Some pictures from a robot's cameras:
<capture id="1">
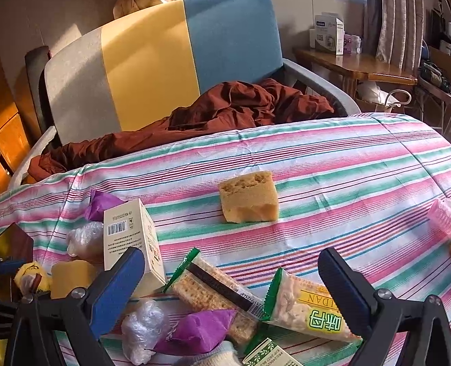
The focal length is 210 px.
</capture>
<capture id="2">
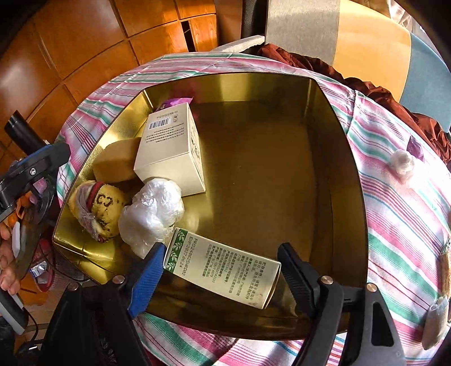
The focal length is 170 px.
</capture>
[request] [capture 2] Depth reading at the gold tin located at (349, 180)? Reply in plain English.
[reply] About 0.111m from the camera.
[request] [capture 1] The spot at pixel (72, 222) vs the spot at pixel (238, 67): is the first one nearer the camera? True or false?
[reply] true
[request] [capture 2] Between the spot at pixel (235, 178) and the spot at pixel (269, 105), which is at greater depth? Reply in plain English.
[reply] Probably the spot at pixel (269, 105).
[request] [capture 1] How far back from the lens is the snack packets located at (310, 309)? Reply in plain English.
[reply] I'd say 0.141m.
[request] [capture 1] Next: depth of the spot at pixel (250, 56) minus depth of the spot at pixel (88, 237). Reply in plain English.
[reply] It's 0.534m deeper.
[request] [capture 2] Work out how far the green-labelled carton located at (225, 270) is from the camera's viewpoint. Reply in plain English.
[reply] Estimated at 0.096m.
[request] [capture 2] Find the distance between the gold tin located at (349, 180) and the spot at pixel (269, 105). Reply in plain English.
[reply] Roughly 0.174m.
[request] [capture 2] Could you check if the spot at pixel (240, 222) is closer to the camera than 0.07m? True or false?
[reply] false
